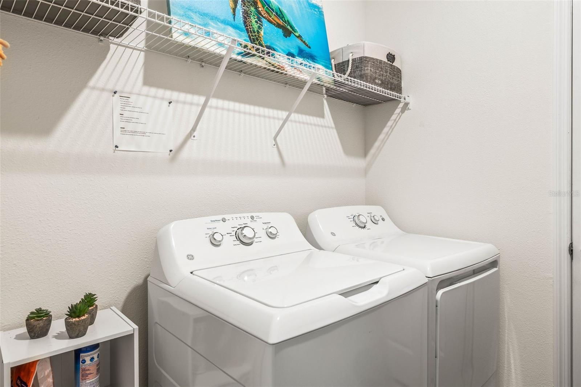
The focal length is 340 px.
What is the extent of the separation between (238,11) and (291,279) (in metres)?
1.10

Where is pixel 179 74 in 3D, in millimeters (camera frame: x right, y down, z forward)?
(-434, -462, 1327)

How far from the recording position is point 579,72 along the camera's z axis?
1.34m

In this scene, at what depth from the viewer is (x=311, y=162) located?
5.90 ft

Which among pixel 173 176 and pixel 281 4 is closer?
pixel 173 176

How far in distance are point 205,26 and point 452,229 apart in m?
1.45

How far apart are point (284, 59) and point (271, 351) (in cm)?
119

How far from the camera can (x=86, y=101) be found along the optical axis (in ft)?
3.67

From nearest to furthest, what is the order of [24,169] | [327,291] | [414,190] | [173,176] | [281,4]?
[327,291], [24,169], [173,176], [281,4], [414,190]

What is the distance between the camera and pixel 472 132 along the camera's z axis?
5.34 ft

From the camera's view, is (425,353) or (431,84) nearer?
(425,353)

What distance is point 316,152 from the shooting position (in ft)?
5.98

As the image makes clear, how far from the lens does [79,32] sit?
1.11m

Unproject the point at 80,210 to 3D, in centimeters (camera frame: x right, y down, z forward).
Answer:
(-68, 6, 110)

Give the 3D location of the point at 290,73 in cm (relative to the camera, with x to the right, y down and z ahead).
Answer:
(0, -52, 149)

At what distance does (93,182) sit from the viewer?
3.70 feet

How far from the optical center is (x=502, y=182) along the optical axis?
153 cm

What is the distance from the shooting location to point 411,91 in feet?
6.14

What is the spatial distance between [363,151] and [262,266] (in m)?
1.24

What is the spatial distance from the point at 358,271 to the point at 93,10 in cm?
108

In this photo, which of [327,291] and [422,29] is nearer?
[327,291]

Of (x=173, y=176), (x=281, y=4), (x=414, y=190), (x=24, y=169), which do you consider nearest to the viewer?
(x=24, y=169)

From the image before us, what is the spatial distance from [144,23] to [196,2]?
8.2 inches
